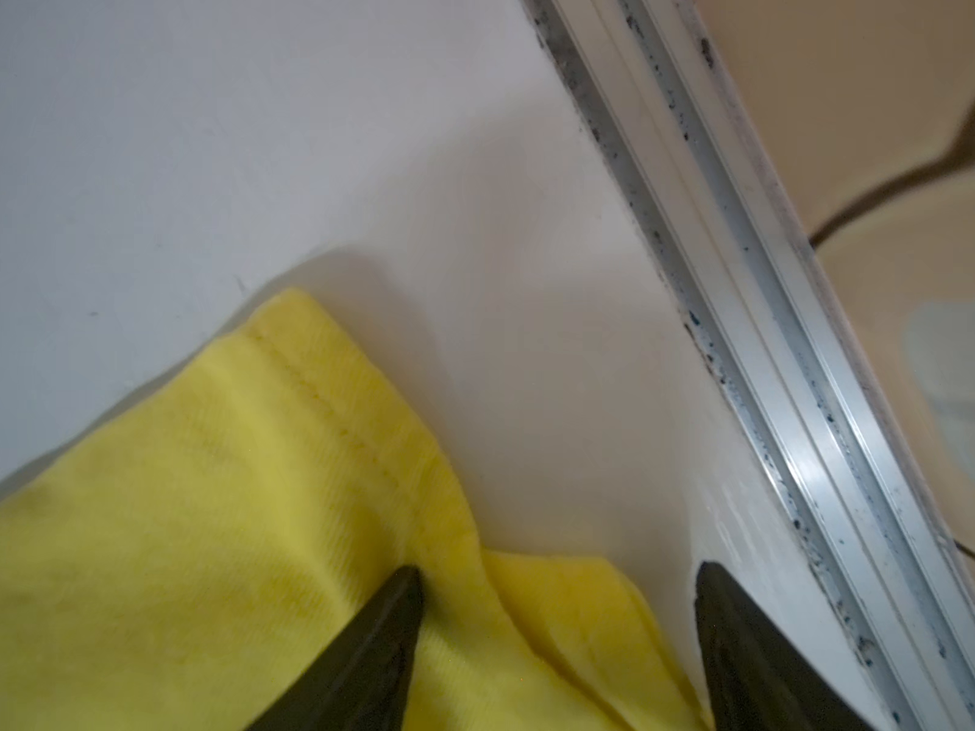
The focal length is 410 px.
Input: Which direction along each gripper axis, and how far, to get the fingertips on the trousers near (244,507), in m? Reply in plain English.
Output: It needs 0.071 m left, 0.018 m up and 0.007 m forward.
